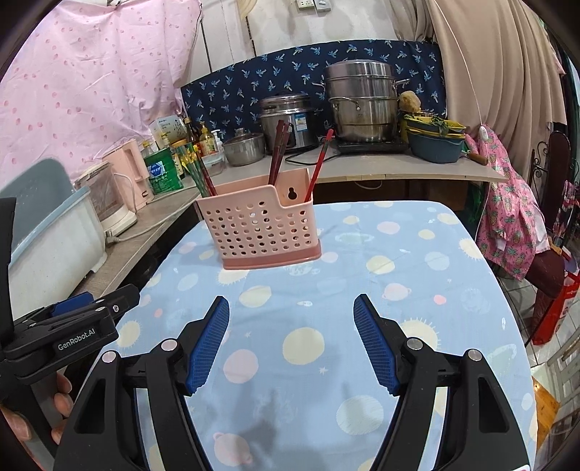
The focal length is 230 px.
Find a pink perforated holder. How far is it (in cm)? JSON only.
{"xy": [258, 226], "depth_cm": 35.2}
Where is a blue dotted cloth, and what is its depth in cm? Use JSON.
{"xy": [290, 396], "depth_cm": 20.5}
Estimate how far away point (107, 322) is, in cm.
10.5
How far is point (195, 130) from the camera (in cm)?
100.1
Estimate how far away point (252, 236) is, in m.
0.363
